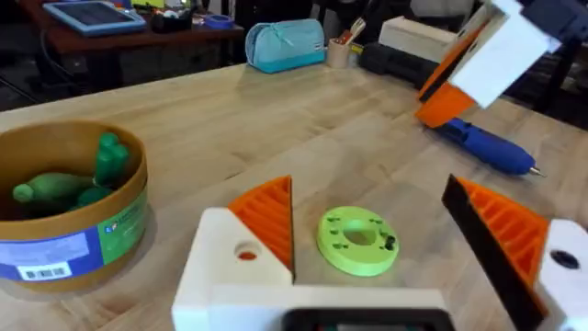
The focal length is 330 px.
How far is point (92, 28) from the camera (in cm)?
113.8
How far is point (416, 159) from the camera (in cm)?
54.7
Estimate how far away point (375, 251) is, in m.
0.35
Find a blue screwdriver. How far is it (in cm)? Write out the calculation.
Position in the image: (485, 147)
Opposite edges: (481, 161), (494, 134)
Size in pixels = sqrt((494 - 481)^2 + (161 - 134)^2) = 30 px
Physical size ≈ 4.9 cm
Distance = focal length * physical size / size in pixels = 330 * 4.9 / 30 = 53.9 cm
